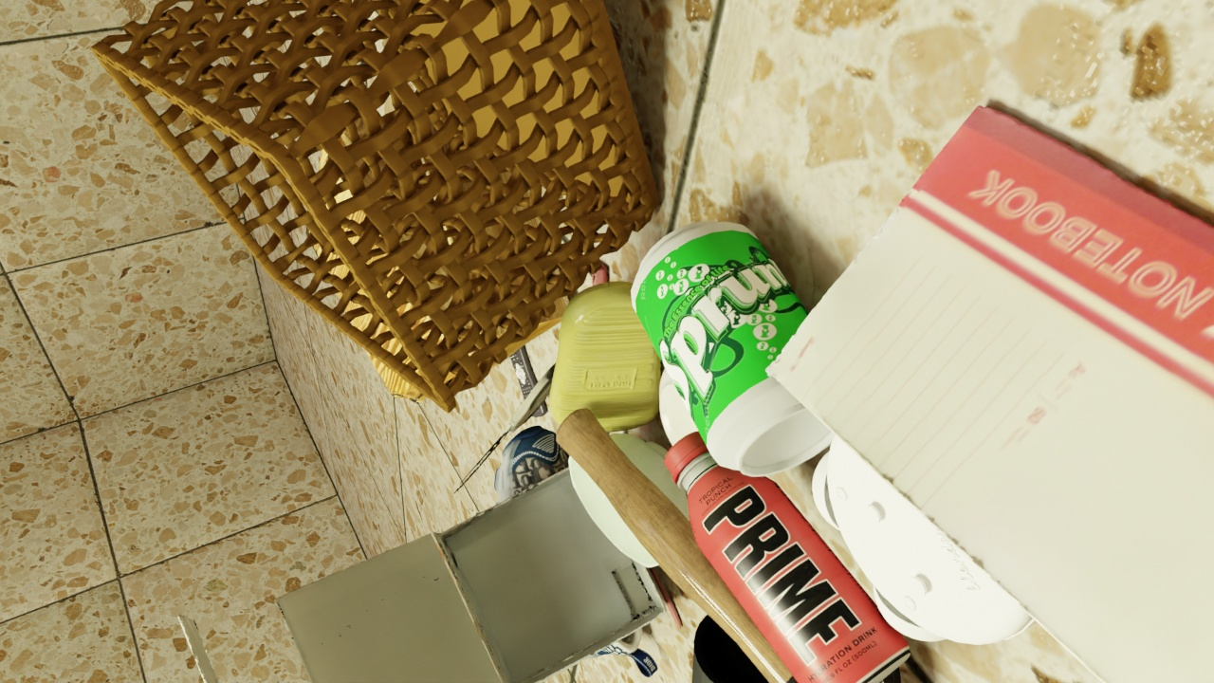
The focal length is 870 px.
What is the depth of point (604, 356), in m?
0.646
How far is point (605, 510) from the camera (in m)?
0.697
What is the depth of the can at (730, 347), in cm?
50.9
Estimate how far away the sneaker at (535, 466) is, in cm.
88.9
